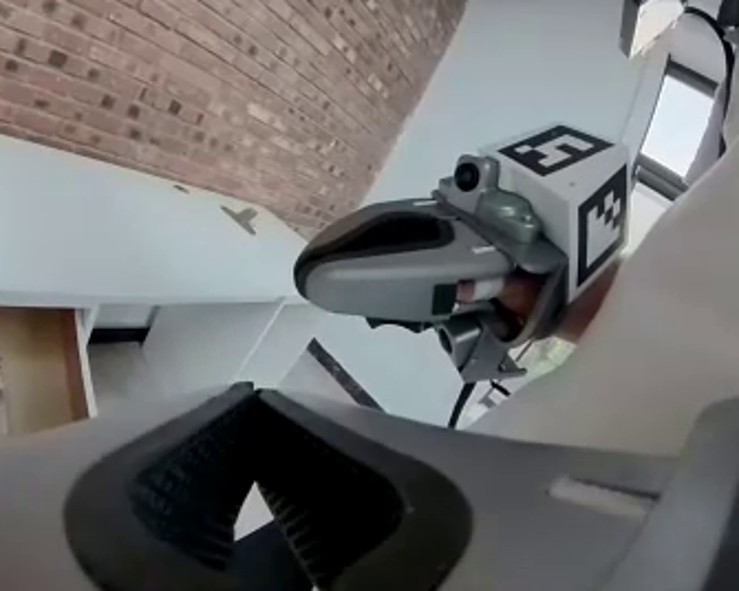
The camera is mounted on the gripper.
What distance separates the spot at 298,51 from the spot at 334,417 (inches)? Around 52.2 inches, point to point.
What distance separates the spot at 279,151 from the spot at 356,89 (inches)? Around 19.7 inches, point to point.
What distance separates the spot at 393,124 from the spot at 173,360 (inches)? Around 65.8 inches, point to point.
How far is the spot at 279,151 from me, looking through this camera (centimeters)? Its depth is about 125.2 centimeters.
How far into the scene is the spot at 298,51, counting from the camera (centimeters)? Close to 101.8 centimeters.
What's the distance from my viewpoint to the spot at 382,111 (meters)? Somewhere near 1.643 meters.
